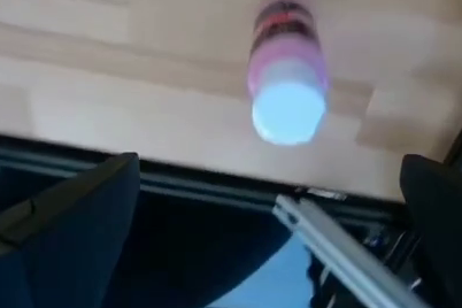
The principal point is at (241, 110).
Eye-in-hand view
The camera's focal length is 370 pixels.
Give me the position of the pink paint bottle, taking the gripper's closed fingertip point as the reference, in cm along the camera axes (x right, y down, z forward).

(0.7, -2.8, 2.2)

